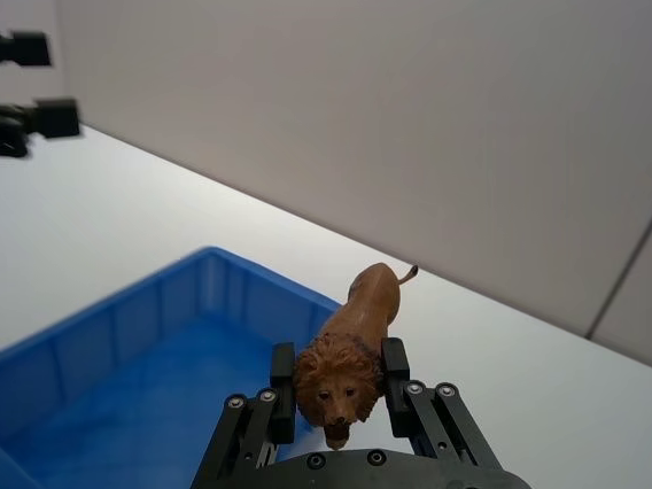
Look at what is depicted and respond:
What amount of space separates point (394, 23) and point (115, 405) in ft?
1.578

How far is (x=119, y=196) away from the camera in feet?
2.102

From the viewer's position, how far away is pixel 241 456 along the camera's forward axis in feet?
0.405

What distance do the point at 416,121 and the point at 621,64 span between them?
0.211 m

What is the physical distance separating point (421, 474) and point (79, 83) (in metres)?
0.967

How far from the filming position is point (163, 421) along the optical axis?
0.337 m

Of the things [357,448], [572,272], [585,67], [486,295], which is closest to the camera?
[357,448]

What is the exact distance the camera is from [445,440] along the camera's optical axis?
12.9 cm

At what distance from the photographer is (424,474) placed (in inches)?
4.21

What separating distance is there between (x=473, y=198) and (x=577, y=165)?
0.380ft

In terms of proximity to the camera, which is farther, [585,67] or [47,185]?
[47,185]

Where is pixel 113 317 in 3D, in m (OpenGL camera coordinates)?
(-0.163, -0.056, -0.344)

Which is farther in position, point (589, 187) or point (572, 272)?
point (572, 272)

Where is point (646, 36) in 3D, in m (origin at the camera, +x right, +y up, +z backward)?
(0.291, 0.189, -0.406)

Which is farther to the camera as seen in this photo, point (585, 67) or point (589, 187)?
point (589, 187)

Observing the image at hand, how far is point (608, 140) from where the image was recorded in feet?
1.472

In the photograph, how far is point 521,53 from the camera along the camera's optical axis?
46.2 centimetres

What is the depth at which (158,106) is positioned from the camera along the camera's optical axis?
765 millimetres

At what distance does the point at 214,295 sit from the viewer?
44.5cm

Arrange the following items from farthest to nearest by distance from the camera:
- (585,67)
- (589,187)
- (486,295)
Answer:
(486,295) → (589,187) → (585,67)

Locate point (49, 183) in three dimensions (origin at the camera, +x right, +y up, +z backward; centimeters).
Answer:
(-39.6, 8.8, -64.2)

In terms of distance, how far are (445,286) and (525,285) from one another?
94 mm

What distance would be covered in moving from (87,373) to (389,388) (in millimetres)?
280
